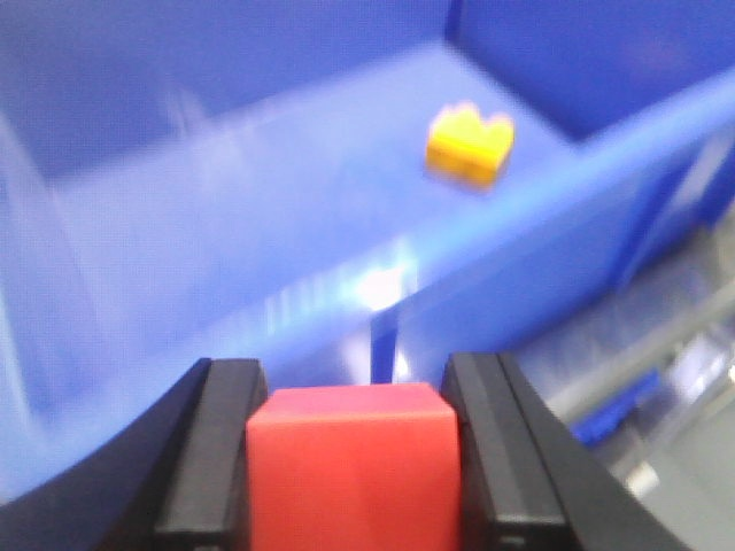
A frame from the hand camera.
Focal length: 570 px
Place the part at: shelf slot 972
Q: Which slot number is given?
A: Slot 972
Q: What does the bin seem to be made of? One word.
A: Plastic
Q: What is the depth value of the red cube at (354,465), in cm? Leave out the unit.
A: 9.3
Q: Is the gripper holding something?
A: Yes, it is.
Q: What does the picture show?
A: A dark gripper holds a red block near a blue bin that has a small yellow-orange block inside.
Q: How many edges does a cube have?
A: Twelve edges
